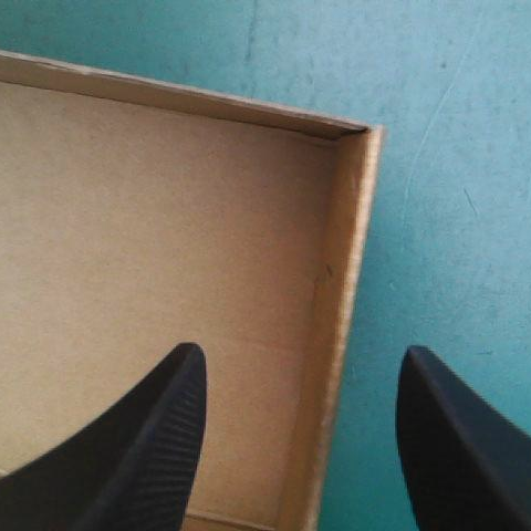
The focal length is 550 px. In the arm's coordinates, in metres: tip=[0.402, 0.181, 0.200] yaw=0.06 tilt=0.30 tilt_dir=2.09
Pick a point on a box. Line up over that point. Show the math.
Box: pixel (133, 216)
Spot straight below the gripper: (325, 310)
Gap right in the image ≈ -0.086 m
Gap up in the image ≈ 0.030 m
Image right, in the arm's axes = (cos(yaw), sin(yaw)) = (cos(0.06), sin(0.06)) = (0.998, 0.060)
Image up, in the arm's axes = (-sin(yaw), cos(yaw)) = (-0.060, 0.998)
Move = gap right * image right + gap up * image up = -0.086 * (0.998, 0.060) + 0.030 * (-0.060, 0.998) = (-0.088, 0.025) m
Target = tip + move = (0.402, 0.181) + (-0.088, 0.025) = (0.314, 0.206) m
Distance to move = sqrt((-0.088)^2 + 0.025^2) = 0.091 m
Lined up already (within 0.02 m)? 0.091 >= 0.02, so no
